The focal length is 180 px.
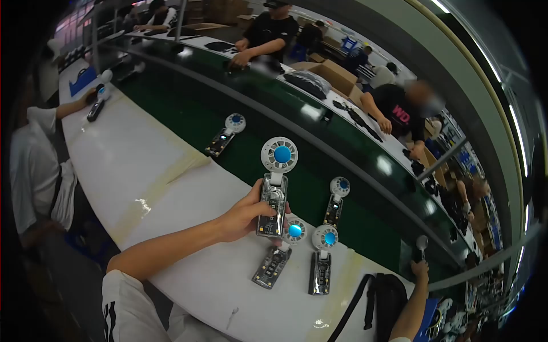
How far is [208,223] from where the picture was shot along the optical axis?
0.262m

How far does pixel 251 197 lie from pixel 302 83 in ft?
2.703

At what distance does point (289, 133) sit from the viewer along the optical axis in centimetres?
63.1

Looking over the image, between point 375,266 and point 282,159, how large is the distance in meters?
0.442

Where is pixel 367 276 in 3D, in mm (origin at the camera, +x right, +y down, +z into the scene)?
(255, 282, 393)

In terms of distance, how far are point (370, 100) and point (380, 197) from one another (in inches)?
30.22

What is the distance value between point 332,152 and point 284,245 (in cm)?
42.8

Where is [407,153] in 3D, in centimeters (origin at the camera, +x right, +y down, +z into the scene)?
(92.5, -17.0, 99.6)

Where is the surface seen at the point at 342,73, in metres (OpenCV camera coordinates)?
(0.662, -1.068, 1.477)

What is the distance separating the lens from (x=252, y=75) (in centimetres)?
90.4

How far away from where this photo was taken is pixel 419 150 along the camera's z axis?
3.333 feet

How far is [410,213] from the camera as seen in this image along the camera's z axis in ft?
1.983

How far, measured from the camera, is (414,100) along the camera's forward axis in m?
1.199

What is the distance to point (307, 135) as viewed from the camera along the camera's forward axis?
646mm

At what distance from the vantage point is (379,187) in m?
0.637

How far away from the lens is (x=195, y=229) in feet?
0.846

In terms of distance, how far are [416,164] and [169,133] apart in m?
1.377

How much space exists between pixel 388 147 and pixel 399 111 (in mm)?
415
